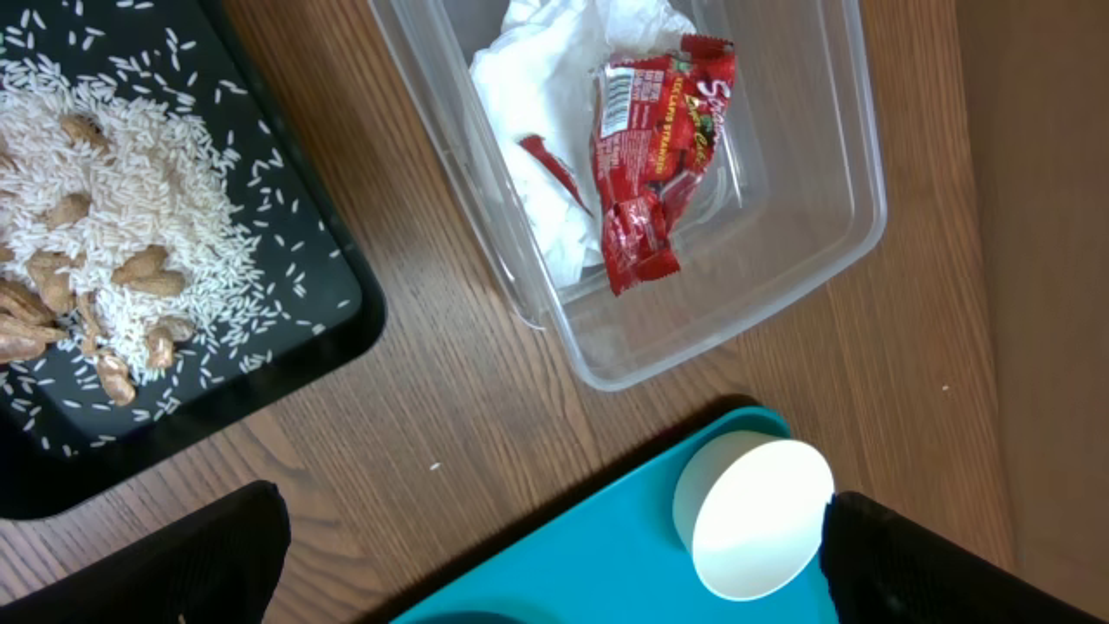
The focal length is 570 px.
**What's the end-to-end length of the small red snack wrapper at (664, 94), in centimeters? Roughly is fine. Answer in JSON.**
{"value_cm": 11}

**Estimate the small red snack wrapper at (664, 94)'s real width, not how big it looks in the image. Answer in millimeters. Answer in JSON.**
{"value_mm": 60}

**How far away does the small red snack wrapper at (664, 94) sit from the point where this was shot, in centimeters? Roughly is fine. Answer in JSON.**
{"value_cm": 27}

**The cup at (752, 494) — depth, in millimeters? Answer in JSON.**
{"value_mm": 379}

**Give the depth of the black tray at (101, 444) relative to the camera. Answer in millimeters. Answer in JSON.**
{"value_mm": 273}

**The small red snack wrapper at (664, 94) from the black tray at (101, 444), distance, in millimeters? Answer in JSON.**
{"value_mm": 323}

